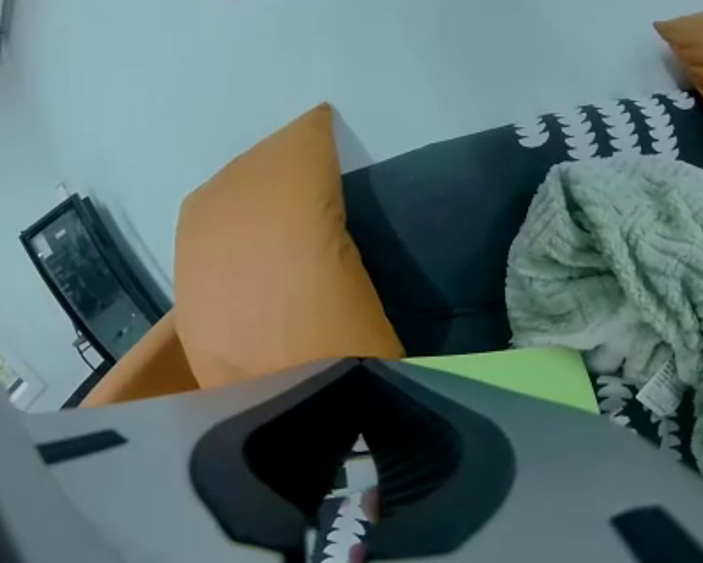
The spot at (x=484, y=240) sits 0.39m from the camera.
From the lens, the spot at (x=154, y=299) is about 1.25m away.
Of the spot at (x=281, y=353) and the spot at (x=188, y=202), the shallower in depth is the spot at (x=281, y=353).
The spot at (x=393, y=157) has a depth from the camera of 0.45m.
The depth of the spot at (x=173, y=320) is 0.59m.
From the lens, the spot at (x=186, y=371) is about 0.59m away.
